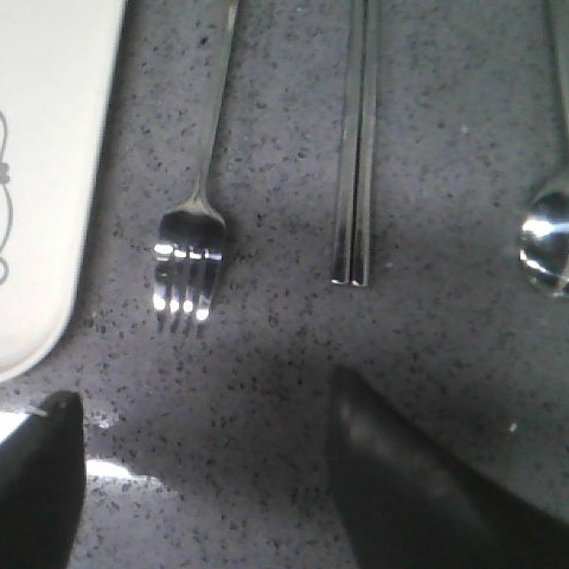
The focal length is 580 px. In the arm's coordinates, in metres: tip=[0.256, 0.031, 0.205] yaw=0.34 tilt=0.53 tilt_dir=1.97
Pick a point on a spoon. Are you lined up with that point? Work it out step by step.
Spoon: pixel (551, 228)
Where the gripper would land: (222, 404)
Error right in the picture ~ 0.125 m
Error up in the picture ~ 0.062 m
Picture right, in the arm's axes = (cos(yaw), sin(yaw)) = (cos(0.34), sin(0.34)) = (0.943, 0.333)
Picture up, in the arm's axes = (-sin(yaw), cos(yaw)) = (-0.333, 0.943)
Move = error right * picture right + error up * picture up = 0.125 * (0.943, 0.333) + 0.062 * (-0.333, 0.943) = (0.097, 0.100) m
New position = tip + move = (0.256, 0.031) + (0.097, 0.100) = (0.353, 0.131) m
Length of the move = sqrt(0.097**2 + 0.100**2) = 0.139 m
Lined up (within 0.02 m)? 0.139 >= 0.02, so no
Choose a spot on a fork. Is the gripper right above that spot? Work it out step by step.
Fork: pixel (187, 249)
Where the gripper would land: (222, 404)
Error right in the picture ~ -0.011 m
Error up in the picture ~ 0.057 m
Picture right, in the arm's axes = (cos(yaw), sin(yaw)) = (cos(0.34), sin(0.34)) = (0.943, 0.333)
Picture up, in the arm's axes = (-sin(yaw), cos(yaw)) = (-0.333, 0.943)
Move = error right * picture right + error up * picture up = -0.011 * (0.943, 0.333) + 0.057 * (-0.333, 0.943) = (-0.029, 0.050) m
New position = tip + move = (0.256, 0.031) + (-0.029, 0.050) = (0.227, 0.081) m
Length of the move = sqrt((-0.029)**2 + 0.050**2) = 0.058 m
Lined up (within 0.02 m)? 0.058 >= 0.02, so no
